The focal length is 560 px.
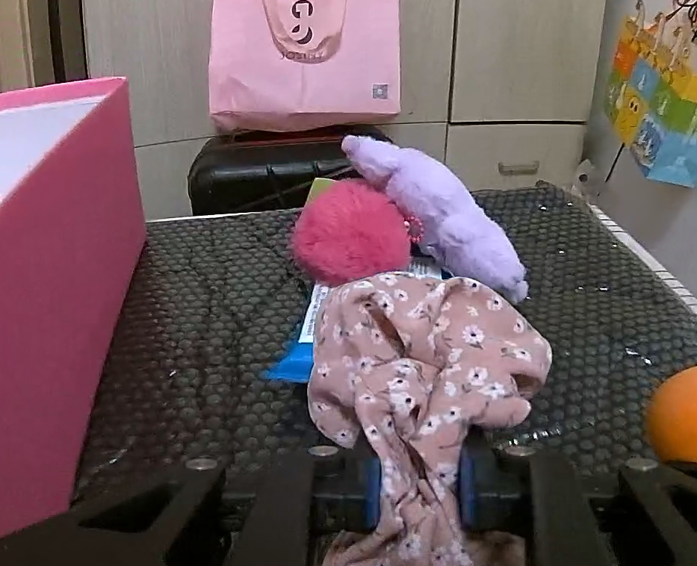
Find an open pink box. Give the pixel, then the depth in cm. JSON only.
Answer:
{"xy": [34, 299], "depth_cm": 17.8}

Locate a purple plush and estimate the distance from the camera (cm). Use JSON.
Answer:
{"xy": [447, 201], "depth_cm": 27.6}

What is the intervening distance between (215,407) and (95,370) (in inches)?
2.46

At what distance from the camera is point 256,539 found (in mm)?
71

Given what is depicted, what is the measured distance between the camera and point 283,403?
23.7cm

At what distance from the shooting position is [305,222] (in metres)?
0.28

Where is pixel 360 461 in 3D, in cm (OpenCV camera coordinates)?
(0.2, 3.7, 11.1)

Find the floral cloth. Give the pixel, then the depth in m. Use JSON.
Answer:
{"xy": [424, 358], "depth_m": 0.146}

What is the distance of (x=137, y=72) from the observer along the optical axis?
3.018ft

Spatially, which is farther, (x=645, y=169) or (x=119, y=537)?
(x=645, y=169)

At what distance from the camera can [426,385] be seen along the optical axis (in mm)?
139

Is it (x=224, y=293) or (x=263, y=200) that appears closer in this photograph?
(x=224, y=293)

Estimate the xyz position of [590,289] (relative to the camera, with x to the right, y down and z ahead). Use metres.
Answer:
(0.143, 0.003, 0.309)

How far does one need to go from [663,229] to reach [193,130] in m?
0.91

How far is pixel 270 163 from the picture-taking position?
0.86 m

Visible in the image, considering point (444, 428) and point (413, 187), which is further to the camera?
point (413, 187)

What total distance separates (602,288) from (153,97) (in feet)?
2.93

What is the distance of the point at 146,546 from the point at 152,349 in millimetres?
211

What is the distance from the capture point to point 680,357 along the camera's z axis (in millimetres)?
254

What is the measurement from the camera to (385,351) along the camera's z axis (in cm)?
15.1

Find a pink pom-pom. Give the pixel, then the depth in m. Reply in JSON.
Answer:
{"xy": [349, 234], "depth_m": 0.265}
